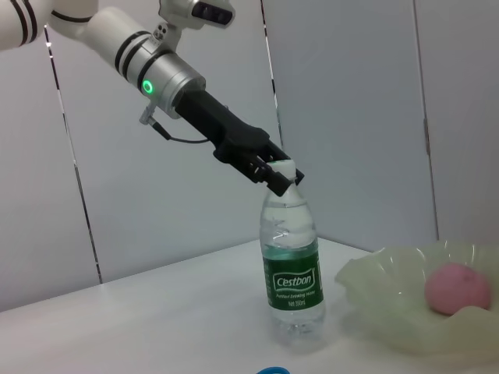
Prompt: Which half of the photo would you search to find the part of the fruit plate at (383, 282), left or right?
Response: right

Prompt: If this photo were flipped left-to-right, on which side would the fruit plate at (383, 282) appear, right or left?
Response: left

